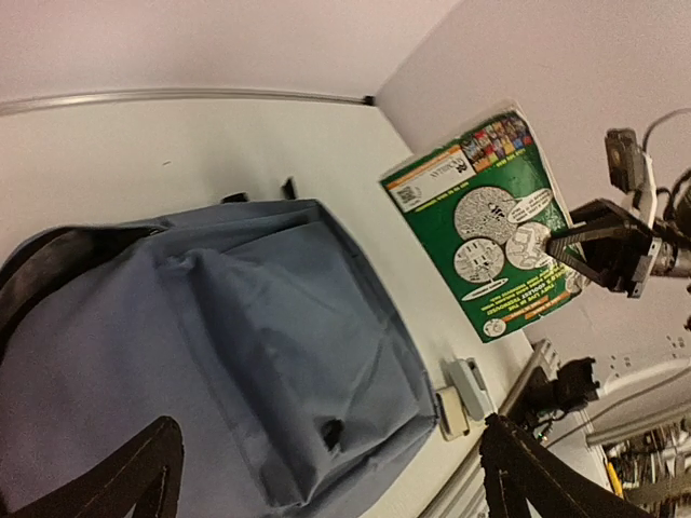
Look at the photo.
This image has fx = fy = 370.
which farther the stapler at 468,389 vs the bag at 216,345 = stapler
which farther the book at 491,221 vs the point at 534,21 = point at 534,21
which farther the point at 204,433 vs the point at 71,188 = point at 71,188
which farther the point at 459,189 vs the point at 362,110 = point at 362,110
which farther the point at 218,57 vs the point at 319,449 = point at 218,57
Euclidean distance the stapler at 468,389 to the book at 491,221 (cm) = 31.9
distance the point at 218,57 to the bag at 216,345 (cm) = 48.9
